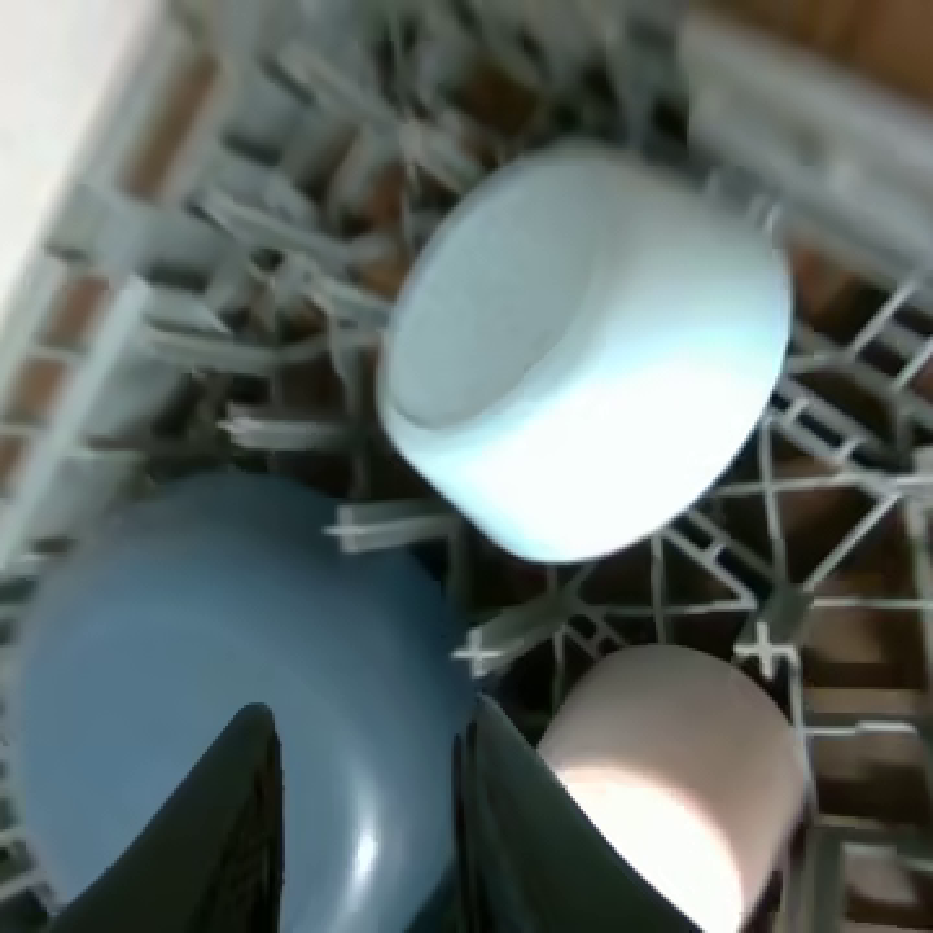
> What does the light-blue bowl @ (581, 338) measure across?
Close to 10.7 cm.
